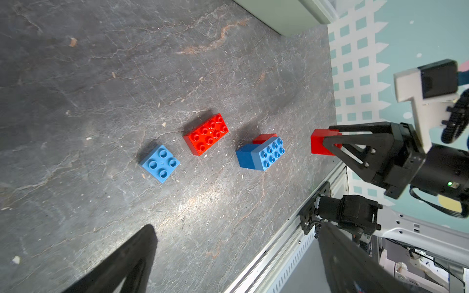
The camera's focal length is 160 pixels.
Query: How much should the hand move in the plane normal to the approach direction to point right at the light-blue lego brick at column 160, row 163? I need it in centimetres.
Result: 9.0cm to the left, then 2.1cm down
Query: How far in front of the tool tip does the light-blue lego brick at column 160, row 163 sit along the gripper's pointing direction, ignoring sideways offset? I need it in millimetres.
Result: 101mm
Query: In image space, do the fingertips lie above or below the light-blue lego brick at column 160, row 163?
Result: below
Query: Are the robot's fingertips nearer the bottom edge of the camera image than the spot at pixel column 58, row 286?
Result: no
